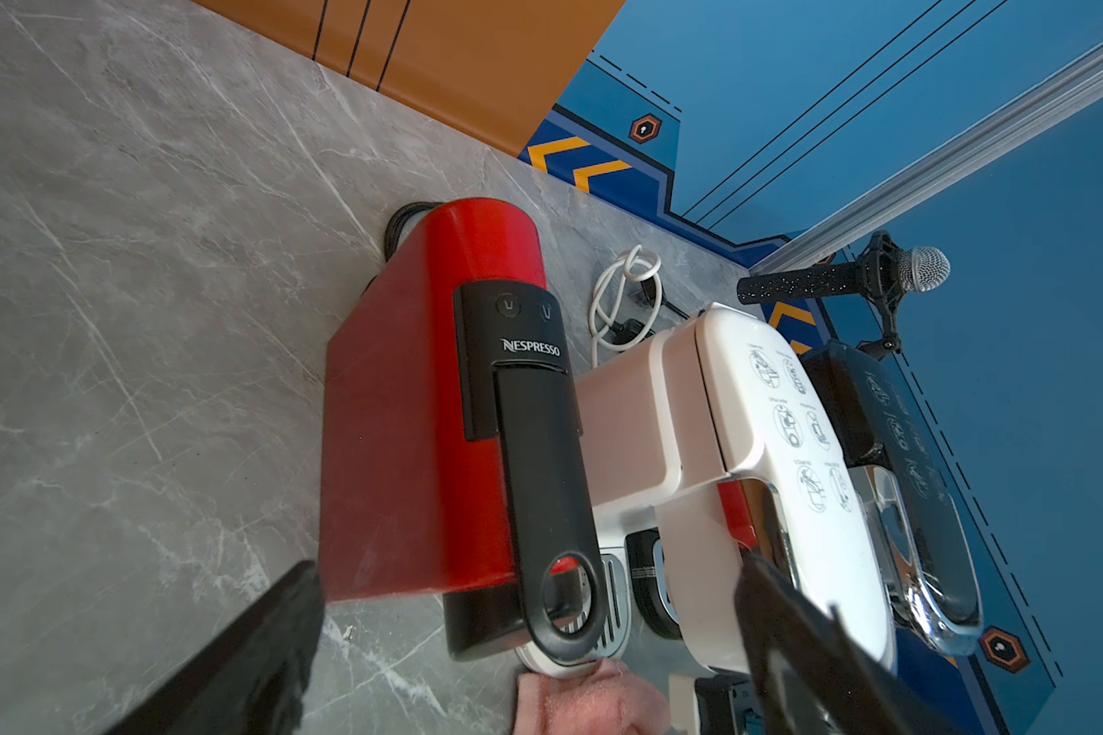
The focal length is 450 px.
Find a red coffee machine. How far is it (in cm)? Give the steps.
Pixel: (456, 509)
Edges: (409, 236), (474, 657)
Span in pixels = √((474 − 409)² + (657 − 236)²) = 426 px
True span ≈ 19.9 cm
Depth = focal length × true span ÷ span in pixels = 450 × 19.9 ÷ 426 = 21.0 cm
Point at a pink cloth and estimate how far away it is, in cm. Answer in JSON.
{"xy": [603, 705], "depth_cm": 33.0}
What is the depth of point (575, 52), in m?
0.540
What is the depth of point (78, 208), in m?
0.316
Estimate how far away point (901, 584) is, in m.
0.284
